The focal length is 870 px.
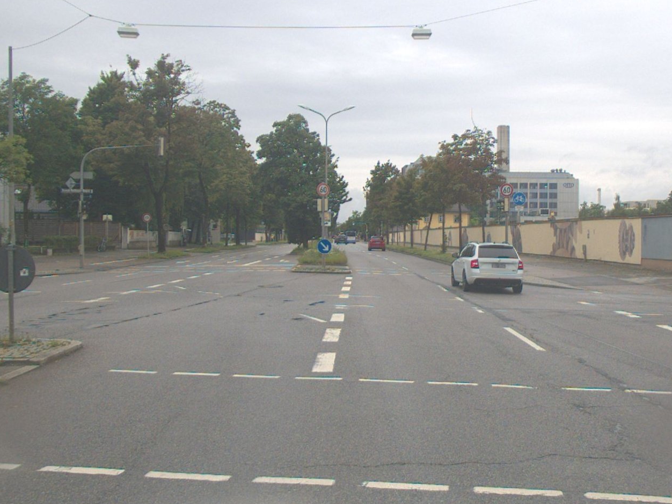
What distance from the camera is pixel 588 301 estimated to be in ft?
72.6

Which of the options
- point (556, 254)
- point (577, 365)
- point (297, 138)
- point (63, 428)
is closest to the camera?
point (63, 428)

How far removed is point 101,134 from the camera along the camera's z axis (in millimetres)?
62544

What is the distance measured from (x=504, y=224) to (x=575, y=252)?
68.4ft

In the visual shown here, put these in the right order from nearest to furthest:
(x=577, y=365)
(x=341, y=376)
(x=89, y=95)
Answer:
(x=341, y=376) < (x=577, y=365) < (x=89, y=95)

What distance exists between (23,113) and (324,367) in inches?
2103

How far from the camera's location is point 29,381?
29.3 feet

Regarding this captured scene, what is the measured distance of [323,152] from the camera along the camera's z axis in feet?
242

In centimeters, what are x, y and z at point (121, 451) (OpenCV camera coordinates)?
(-152, 135, 628)

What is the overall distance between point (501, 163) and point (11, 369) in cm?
3669

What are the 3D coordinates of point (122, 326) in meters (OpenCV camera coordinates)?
(-3.56, 1.18, 14.74)

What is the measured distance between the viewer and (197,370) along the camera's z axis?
9.99 m

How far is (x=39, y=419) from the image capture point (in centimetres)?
728

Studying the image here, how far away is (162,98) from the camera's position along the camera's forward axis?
6238cm

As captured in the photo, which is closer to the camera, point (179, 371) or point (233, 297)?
point (179, 371)

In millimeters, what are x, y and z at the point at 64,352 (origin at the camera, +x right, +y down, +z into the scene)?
(-3238, 1149, 10614)

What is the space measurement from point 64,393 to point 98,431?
5.43 feet

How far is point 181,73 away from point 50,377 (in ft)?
184

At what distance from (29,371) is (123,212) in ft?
235

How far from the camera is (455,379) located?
9.58m

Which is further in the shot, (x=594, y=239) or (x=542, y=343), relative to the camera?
(x=594, y=239)

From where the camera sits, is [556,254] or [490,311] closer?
[490,311]

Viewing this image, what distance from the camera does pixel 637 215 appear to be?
125 ft
